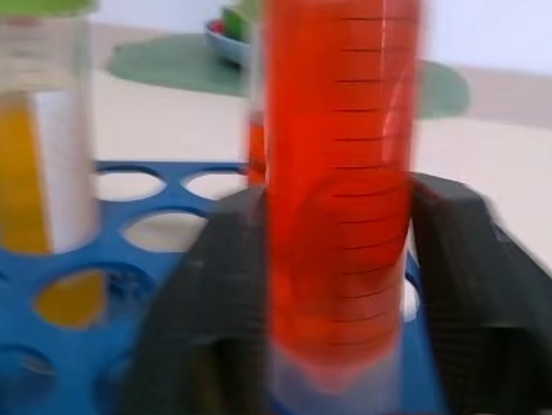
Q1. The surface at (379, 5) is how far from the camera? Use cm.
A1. 9 centimetres

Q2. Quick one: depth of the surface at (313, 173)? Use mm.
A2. 101 millimetres

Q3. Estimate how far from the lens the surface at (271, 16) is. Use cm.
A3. 10 centimetres

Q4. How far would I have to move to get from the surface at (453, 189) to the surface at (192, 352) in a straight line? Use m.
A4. 0.06 metres

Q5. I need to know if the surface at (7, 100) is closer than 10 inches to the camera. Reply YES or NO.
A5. YES

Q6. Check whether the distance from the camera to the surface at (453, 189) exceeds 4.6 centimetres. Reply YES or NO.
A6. YES

